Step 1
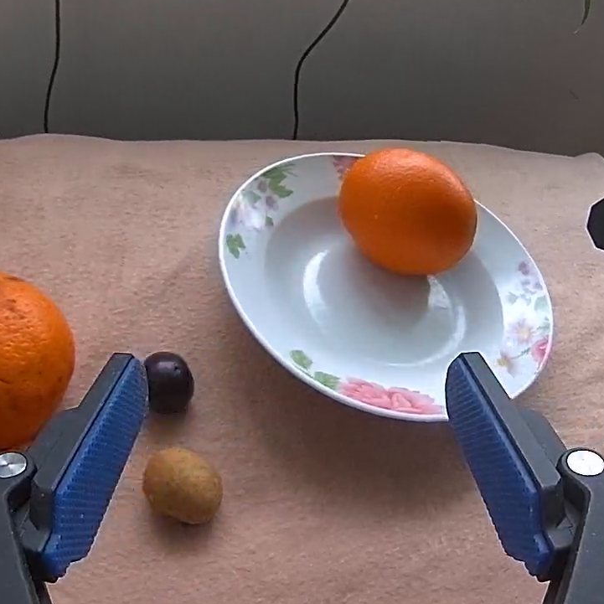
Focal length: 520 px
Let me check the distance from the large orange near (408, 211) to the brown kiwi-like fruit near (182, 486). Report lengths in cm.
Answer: The straight-line distance between the large orange near (408, 211) and the brown kiwi-like fruit near (182, 486) is 16.4cm.
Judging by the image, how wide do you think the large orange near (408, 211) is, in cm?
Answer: The large orange near (408, 211) measures 7.4cm across.
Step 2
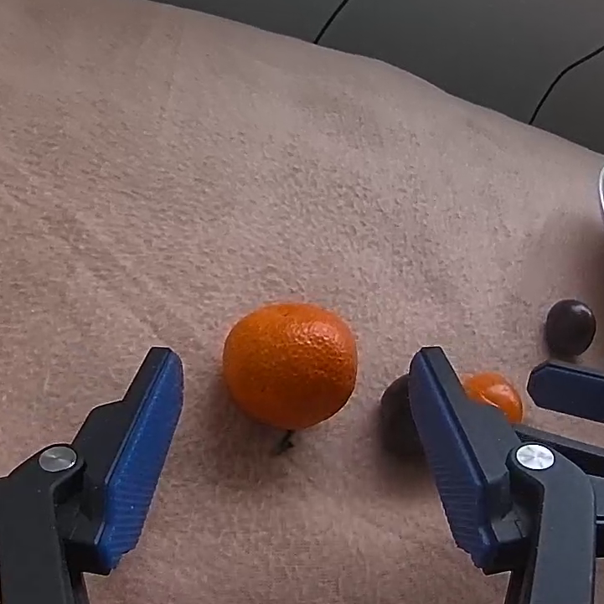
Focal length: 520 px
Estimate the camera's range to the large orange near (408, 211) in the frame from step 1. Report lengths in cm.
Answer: The large orange near (408, 211) in the frame from step 1 sits 25.1cm from the camera.
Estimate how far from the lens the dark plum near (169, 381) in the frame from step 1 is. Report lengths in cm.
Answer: The distance between the lens and the dark plum near (169, 381) in the frame from step 1 is 19.6cm.
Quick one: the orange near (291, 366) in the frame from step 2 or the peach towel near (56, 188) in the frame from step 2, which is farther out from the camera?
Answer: As for the peach towel near (56, 188) in the frame from step 2 and the orange near (291, 366) in the frame from step 2, the farther away is the peach towel.
